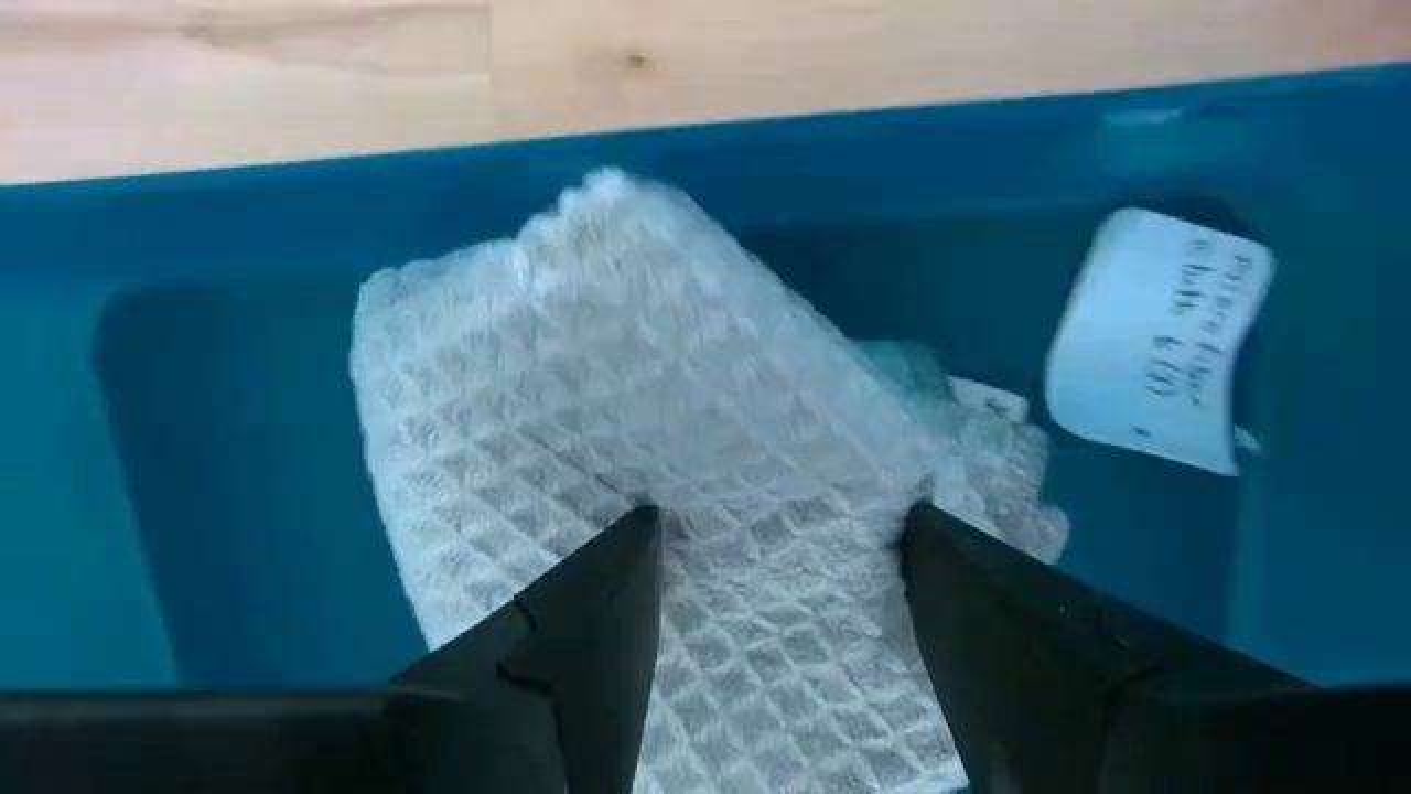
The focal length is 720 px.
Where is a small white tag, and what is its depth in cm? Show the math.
Pixel: (1173, 279)
Edges: (1134, 449), (1191, 225)
Apparent size = √((1191 − 1134)² + (449 − 225)²) = 231 px
Real size ≈ 4.3 cm
Depth = focal length × real size / apparent size = 720 × 4.3 / 231 = 13.4 cm
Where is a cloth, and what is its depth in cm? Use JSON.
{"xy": [600, 371], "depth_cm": 10.5}
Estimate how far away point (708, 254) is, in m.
0.102
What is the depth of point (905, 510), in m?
0.106
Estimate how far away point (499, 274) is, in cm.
10.6
